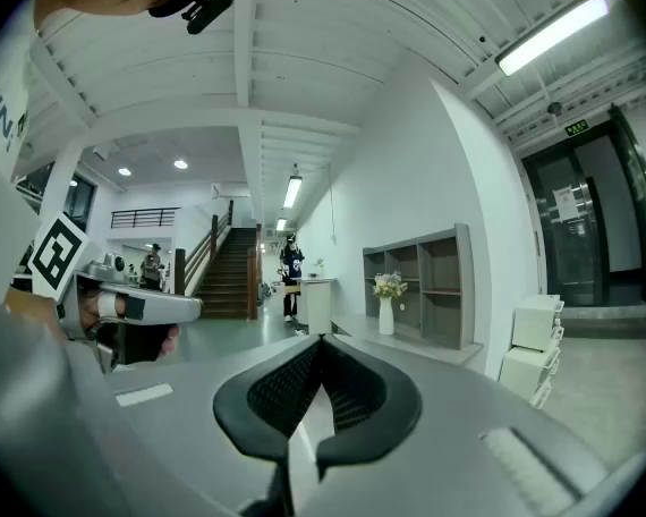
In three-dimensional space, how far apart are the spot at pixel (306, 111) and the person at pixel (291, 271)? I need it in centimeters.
218.9cm
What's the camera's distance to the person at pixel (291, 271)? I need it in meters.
2.693m
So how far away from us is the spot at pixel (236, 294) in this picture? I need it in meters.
3.347m
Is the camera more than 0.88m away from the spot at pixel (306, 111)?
yes
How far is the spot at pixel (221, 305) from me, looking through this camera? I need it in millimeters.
3064mm
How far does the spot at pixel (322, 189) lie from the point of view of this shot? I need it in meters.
2.888m
